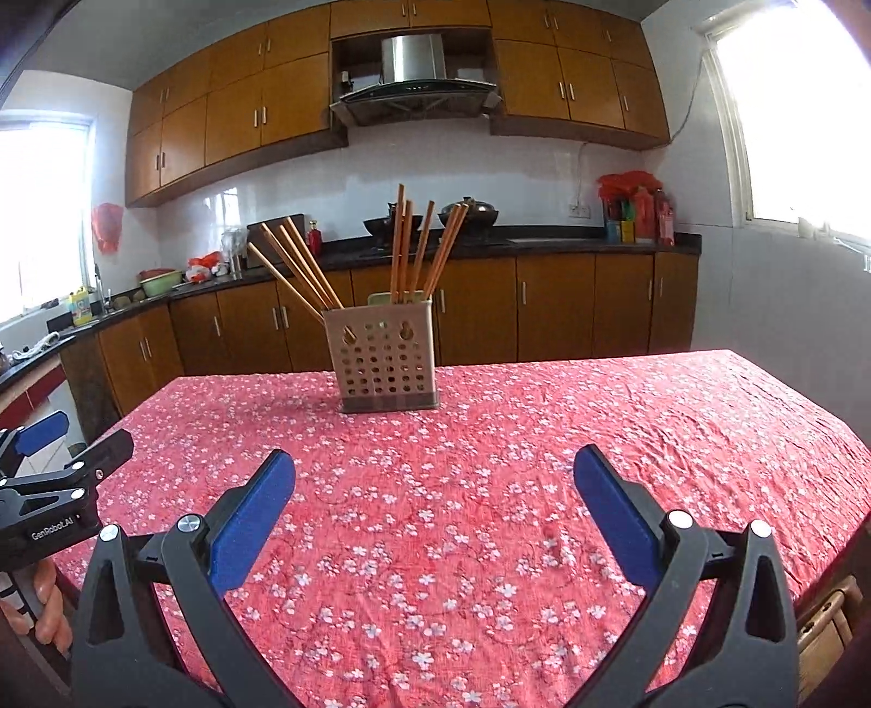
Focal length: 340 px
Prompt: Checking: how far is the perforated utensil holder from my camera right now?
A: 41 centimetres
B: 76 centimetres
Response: A

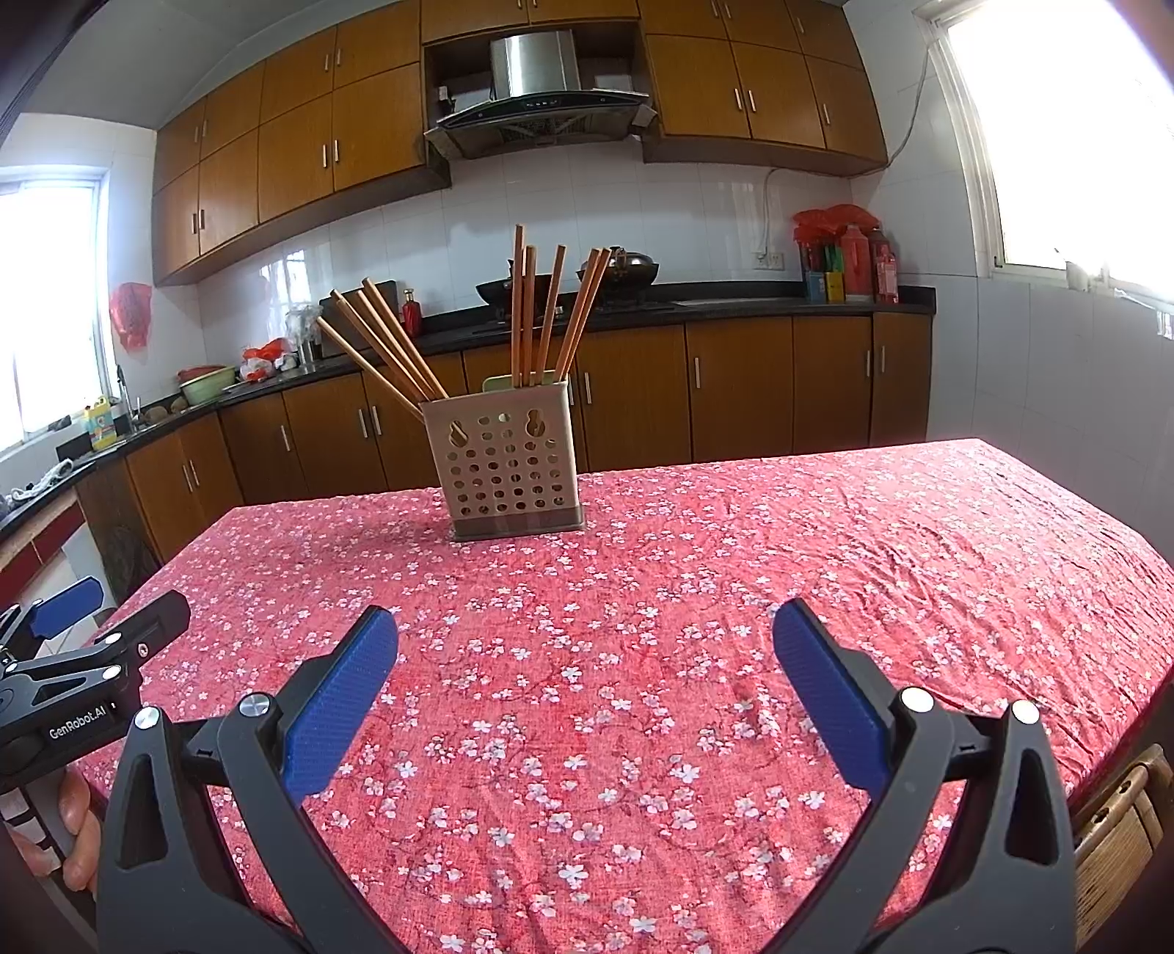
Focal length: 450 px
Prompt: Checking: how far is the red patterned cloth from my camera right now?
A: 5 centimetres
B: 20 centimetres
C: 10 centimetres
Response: B

